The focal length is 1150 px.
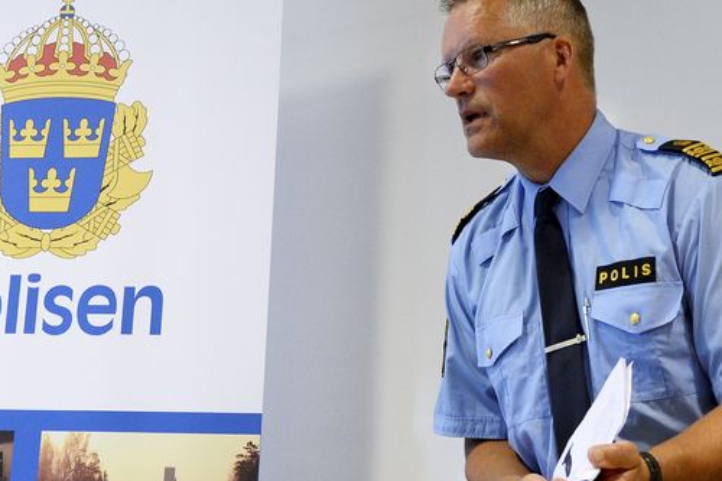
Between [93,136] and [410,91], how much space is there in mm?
788

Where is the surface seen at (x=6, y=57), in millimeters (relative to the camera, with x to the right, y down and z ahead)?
(-818, -423, 2652)

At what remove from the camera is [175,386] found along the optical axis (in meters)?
2.39

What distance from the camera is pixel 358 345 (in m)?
2.75

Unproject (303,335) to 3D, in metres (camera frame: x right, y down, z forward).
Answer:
(-0.14, 0.23, 2.80)

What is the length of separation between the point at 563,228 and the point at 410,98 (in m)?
1.10

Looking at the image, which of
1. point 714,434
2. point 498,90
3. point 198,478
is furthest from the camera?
point 198,478

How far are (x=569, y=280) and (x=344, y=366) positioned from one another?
1096 millimetres

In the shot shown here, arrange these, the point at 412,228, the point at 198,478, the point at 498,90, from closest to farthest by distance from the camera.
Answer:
1. the point at 498,90
2. the point at 198,478
3. the point at 412,228

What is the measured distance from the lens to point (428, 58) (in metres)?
2.86

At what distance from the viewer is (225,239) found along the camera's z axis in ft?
8.04

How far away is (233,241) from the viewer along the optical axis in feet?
8.03

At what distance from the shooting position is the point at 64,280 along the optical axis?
2479 mm

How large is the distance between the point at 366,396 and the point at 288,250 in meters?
0.42

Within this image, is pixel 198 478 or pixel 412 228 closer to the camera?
pixel 198 478

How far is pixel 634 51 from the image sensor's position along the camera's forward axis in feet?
8.76

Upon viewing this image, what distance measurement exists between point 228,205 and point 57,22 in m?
0.63

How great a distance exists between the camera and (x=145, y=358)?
241 centimetres

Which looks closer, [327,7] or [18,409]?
[18,409]

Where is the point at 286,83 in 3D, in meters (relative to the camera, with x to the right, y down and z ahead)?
(-0.19, -0.41, 2.98)

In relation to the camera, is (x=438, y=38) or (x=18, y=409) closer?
(x=18, y=409)

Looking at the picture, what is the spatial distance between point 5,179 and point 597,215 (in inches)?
54.9

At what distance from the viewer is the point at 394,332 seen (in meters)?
2.72
